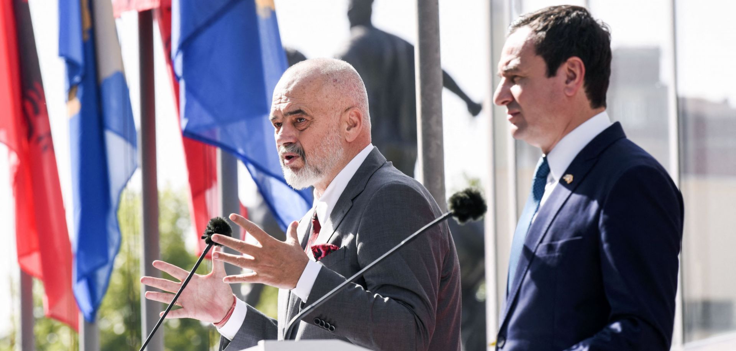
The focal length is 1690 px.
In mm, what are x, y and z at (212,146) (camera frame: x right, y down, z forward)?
(-1187, -218, 12859)

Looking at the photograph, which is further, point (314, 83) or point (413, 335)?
point (314, 83)

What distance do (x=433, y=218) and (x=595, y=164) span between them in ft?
3.94

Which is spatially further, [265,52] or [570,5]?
[265,52]

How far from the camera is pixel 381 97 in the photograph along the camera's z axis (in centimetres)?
1336

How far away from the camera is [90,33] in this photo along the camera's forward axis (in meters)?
12.8

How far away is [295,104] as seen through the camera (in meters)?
5.46

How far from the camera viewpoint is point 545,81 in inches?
159

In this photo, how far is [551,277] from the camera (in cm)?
379

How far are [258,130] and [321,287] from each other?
6.14m

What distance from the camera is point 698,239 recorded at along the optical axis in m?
10.9

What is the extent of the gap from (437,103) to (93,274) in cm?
682

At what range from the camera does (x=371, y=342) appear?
4.55 metres

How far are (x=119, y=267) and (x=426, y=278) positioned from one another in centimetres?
5589

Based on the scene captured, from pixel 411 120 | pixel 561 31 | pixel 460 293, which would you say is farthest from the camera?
pixel 411 120

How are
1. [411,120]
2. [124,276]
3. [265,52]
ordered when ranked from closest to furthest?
[265,52] → [411,120] → [124,276]

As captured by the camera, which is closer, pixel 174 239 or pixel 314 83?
pixel 314 83

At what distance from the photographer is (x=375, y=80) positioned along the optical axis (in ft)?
43.1

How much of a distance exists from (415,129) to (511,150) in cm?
77

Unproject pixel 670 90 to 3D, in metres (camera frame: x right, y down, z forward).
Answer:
(1.99, -0.56, 11.14)

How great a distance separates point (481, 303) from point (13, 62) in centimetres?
446

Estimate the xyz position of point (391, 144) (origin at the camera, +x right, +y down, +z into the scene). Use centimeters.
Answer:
(19, -24, 1312)

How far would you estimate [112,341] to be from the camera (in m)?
55.5
